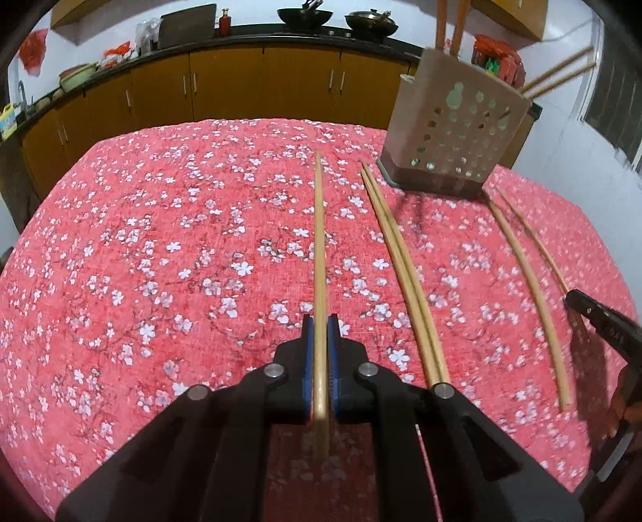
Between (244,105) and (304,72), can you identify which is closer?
(304,72)

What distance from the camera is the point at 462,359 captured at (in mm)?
128

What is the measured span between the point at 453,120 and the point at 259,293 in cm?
21.3

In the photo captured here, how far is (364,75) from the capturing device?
3.270 ft

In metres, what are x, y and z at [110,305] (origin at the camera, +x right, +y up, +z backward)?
(-0.138, -0.029, -0.117)

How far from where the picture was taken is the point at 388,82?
40.46 inches

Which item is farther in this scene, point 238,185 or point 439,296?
point 238,185

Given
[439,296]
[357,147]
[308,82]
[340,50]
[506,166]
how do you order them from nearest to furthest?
[439,296]
[357,147]
[340,50]
[308,82]
[506,166]

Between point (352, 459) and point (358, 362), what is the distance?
0.06 m

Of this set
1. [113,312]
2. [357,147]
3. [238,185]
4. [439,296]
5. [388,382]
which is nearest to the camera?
[388,382]

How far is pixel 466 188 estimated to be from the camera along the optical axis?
0.786ft

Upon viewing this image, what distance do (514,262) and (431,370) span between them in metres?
0.16

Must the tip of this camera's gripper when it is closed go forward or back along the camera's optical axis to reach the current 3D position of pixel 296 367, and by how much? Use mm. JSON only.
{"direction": "back", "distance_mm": 49}

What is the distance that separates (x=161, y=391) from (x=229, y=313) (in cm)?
6.1

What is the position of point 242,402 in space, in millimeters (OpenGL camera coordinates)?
(-23, -41, -62)

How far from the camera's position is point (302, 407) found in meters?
0.07

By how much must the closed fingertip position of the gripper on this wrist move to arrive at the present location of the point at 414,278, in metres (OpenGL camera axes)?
(0.064, 0.024, -0.028)

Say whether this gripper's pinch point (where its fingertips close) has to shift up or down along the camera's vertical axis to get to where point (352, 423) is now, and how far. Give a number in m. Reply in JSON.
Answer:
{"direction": "down", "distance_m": 0.017}

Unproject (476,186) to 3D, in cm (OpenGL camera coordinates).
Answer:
(18.3, 8.9, -23.8)

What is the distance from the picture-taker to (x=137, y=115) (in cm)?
93.1

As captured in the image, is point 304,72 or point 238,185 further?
point 304,72

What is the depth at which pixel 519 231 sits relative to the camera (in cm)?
22.9

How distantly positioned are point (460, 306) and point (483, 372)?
51 mm

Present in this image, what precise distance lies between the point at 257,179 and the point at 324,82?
117.2cm

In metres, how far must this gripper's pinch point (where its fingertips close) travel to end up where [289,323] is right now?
0.02

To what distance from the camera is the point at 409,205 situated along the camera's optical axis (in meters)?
0.22

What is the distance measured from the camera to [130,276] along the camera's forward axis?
13.2cm
